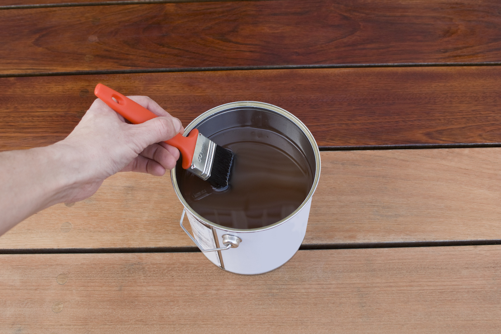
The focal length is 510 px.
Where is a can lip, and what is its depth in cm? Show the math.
Position in the image: (263, 107)
Edges: (179, 200), (310, 132)
Size in pixels = √((310 − 179)² + (200 − 132)²) = 148 px
True size ≈ 18.0 cm
Distance = focal length × true size / size in pixels = 510 × 18.0 / 148 = 62.0 cm
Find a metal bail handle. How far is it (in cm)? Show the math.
Position in the image: (225, 239)
Edges: (180, 227), (237, 246)
Size in pixels = √((237 − 180)² + (246 − 227)²) = 60 px
True size ≈ 6.4 cm
Distance = focal length × true size / size in pixels = 510 × 6.4 / 60 = 54.4 cm
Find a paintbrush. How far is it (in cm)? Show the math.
Position in the image: (188, 145)
Edges: (96, 87), (228, 175)
Size in pixels = √((228 − 96)² + (175 − 87)²) = 159 px
True size ≈ 19.0 cm
Distance = focal length × true size / size in pixels = 510 × 19.0 / 159 = 60.9 cm
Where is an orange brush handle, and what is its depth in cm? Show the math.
Position in the image: (143, 117)
Edges: (96, 87), (194, 152)
Size in pixels = √((194 − 96)² + (152 − 87)²) = 118 px
True size ≈ 13.7 cm
Distance = focal length × true size / size in pixels = 510 × 13.7 / 118 = 59.2 cm
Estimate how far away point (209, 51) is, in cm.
82.7
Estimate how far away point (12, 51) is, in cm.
83.1
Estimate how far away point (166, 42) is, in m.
0.837
